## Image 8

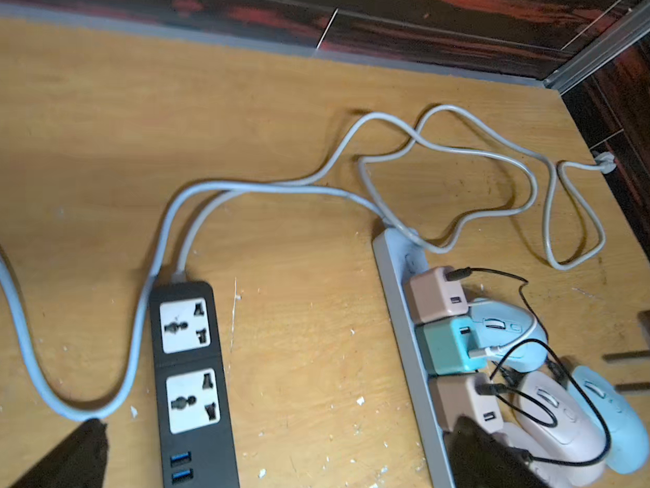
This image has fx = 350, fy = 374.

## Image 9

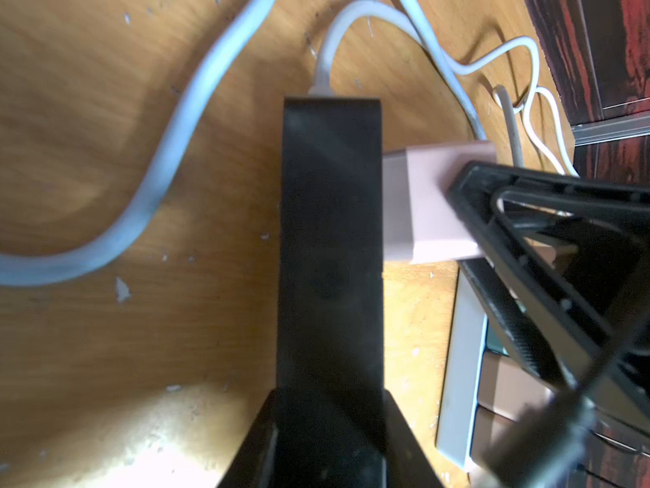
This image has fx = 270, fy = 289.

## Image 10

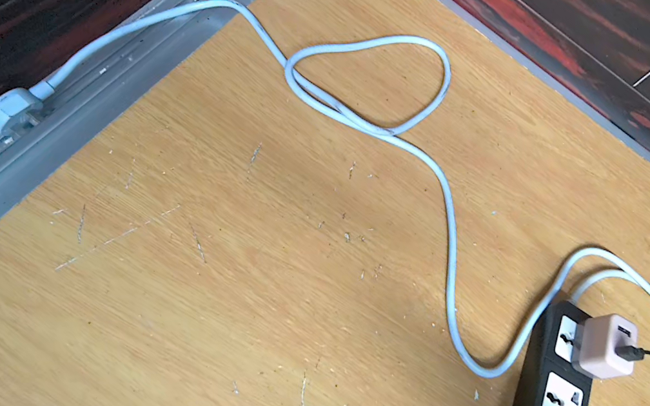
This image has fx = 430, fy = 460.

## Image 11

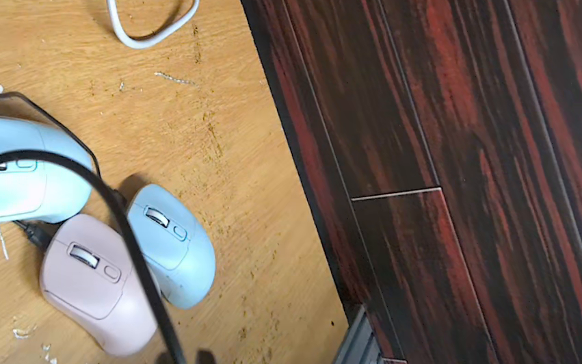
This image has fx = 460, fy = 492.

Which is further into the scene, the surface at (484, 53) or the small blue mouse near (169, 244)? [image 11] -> The surface at (484, 53).
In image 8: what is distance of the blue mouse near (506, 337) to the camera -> ~37.8cm.
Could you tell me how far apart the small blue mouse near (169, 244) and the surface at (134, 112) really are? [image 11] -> ~11.1cm.
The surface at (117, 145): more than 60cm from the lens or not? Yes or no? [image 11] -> No.
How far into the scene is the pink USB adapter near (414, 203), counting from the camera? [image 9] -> ~10.7cm.
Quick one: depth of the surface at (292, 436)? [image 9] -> ~7.4cm.
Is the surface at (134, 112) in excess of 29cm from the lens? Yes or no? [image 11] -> Yes.
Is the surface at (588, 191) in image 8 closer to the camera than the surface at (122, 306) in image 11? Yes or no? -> No.
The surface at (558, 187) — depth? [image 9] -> ~9.6cm.
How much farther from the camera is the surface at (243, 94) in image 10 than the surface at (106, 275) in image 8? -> 15.1cm.
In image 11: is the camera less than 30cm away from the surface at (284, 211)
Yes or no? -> No.
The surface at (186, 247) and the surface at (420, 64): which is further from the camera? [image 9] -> The surface at (420, 64).
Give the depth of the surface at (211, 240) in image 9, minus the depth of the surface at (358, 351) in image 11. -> -55.7cm.
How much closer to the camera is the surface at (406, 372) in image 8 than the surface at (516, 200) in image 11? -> 23.2cm.
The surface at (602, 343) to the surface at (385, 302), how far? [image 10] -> ~17.2cm.
